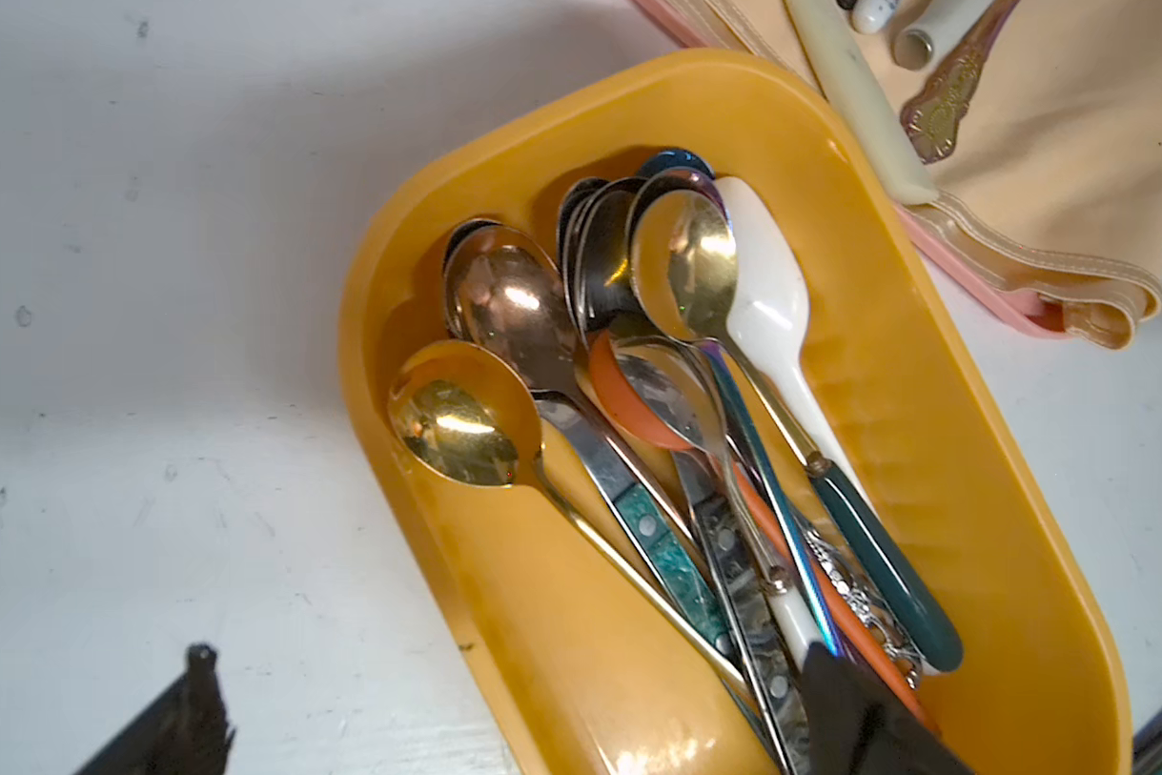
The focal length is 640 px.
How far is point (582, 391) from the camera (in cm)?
21.6
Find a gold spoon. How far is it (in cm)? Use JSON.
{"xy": [458, 405], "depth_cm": 18.5}
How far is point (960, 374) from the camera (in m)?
0.191
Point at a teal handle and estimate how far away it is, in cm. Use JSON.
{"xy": [897, 581], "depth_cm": 22.2}
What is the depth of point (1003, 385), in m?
0.278
